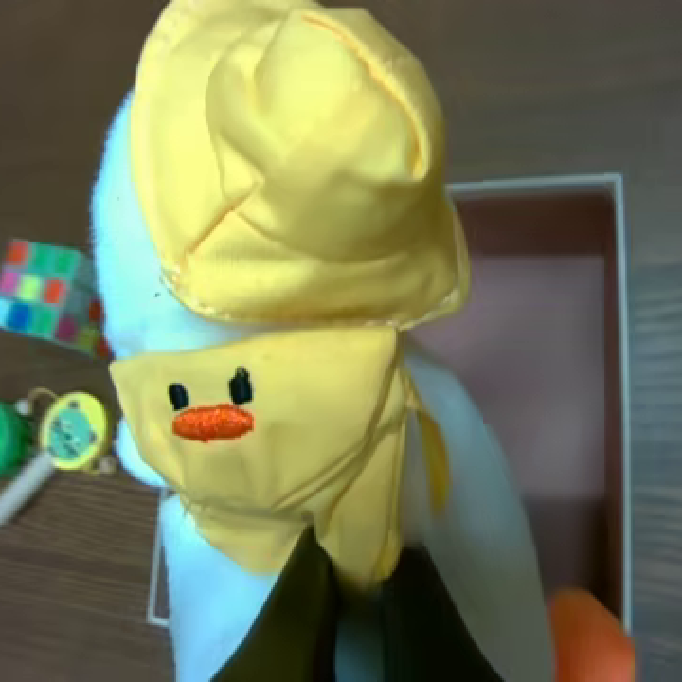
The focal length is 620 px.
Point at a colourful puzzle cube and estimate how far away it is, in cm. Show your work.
Pixel: (44, 305)
Edges: (45, 337), (70, 249)
Size in the image = √((70 − 45)² + (337 − 249)²) = 91 px
Physical size ≈ 5.5 cm
Distance = focal length × physical size / size in the image = 620 × 5.5 / 91 = 37.5 cm
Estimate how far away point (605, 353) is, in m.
0.311
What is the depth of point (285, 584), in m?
0.073
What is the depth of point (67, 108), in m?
0.482
